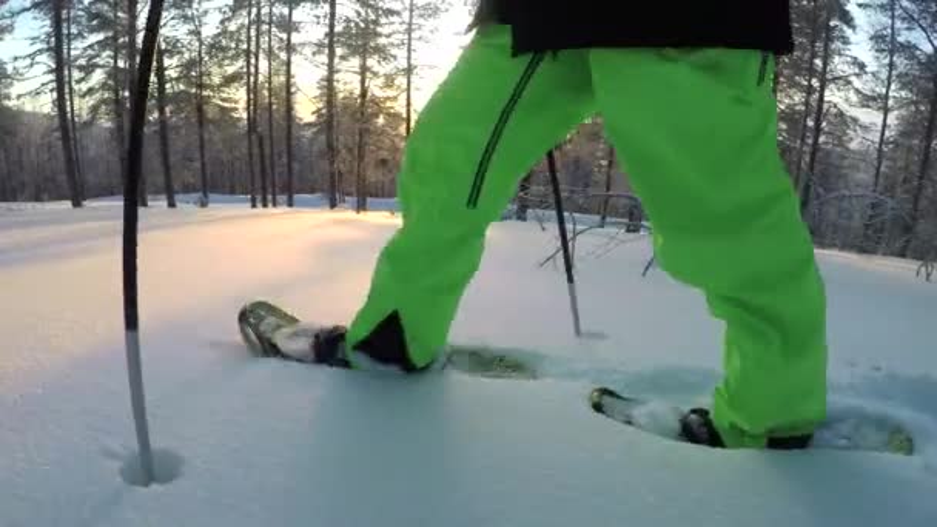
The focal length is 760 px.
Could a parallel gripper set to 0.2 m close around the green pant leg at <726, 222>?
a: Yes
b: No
b
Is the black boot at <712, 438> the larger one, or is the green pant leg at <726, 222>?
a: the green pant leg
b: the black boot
a
